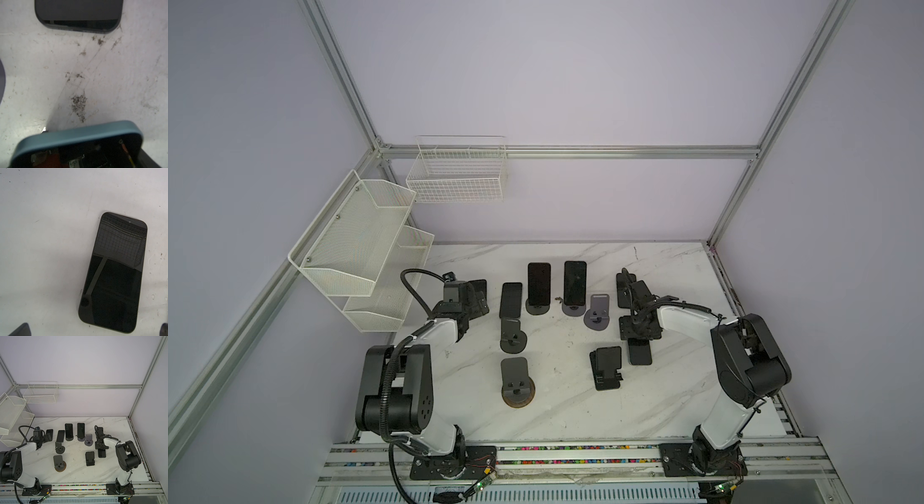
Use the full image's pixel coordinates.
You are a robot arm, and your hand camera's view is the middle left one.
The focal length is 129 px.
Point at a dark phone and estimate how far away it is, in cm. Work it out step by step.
Location: (112, 274)
Opposite edges: (104, 328), (131, 218)
Size in pixels = sqrt((131 - 104)**2 + (328 - 218)**2) = 113 px
True size ~ 14.9 cm
Depth = focal length * true size / size in pixels = 129 * 14.9 / 113 = 17.0 cm
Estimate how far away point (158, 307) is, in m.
0.173
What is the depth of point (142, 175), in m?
0.239
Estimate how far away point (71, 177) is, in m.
0.221
